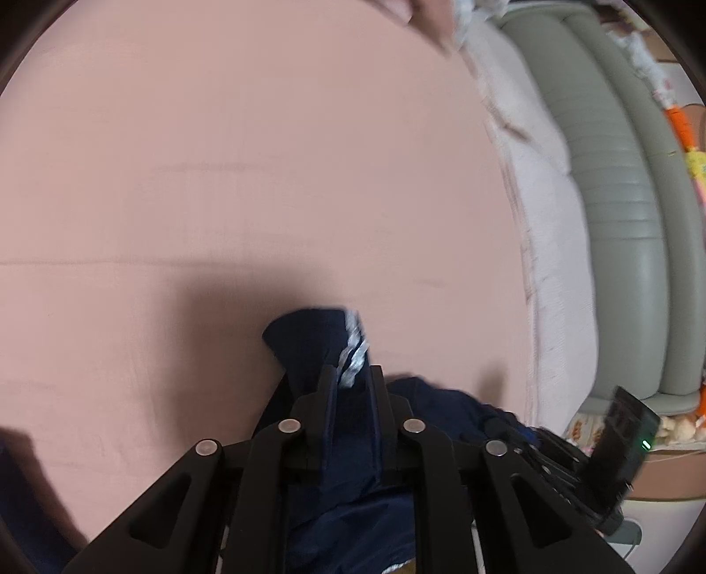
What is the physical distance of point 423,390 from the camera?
0.635 feet

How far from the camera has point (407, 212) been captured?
0.725 ft

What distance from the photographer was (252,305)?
14.7 centimetres

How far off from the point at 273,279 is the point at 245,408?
0.076 m

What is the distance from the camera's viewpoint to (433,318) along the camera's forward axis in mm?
234

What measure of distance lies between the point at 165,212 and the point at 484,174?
375 mm

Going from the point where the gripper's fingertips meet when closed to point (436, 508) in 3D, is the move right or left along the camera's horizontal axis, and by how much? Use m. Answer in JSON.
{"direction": "right", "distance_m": 0.021}

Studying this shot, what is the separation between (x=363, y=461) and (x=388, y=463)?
98 millimetres

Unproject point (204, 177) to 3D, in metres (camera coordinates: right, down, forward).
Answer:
(-0.083, -0.071, 0.130)

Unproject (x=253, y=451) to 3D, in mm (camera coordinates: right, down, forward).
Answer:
(-27, 43, 66)

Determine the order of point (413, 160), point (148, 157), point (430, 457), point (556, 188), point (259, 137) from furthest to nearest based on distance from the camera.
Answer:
point (556, 188) > point (413, 160) > point (259, 137) > point (148, 157) > point (430, 457)

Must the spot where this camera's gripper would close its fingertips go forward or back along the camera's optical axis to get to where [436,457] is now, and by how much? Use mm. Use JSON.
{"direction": "back", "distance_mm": 66}

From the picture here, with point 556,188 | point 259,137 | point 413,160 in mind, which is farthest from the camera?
point 556,188

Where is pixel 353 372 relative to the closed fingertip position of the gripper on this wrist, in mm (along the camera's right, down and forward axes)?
(3, 8, 27)

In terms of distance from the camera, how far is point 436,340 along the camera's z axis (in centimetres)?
23.7

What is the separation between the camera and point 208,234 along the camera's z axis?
132 millimetres

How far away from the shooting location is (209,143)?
13.0cm

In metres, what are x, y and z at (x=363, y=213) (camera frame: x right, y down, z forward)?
(0.010, -0.063, 0.193)

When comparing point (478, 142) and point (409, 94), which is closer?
point (409, 94)

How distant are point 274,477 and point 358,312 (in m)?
0.137

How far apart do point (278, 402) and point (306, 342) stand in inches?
1.55

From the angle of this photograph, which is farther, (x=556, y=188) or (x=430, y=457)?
(x=556, y=188)

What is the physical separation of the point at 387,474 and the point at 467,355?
23.2 cm

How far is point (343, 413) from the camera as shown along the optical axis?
155 millimetres

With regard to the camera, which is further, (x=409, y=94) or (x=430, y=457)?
(x=409, y=94)

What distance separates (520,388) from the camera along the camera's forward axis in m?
0.370

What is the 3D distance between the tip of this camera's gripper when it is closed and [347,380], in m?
0.028
